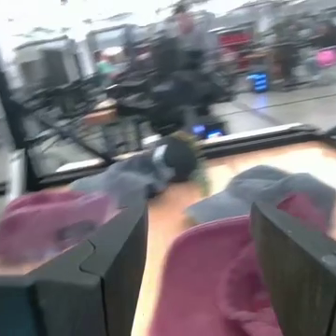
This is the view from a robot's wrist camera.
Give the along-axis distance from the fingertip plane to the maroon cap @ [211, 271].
Approx. 16.9 cm.
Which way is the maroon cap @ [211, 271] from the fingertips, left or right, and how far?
3.1 cm to the right.
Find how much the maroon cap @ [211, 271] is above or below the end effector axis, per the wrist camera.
16.0 cm down.
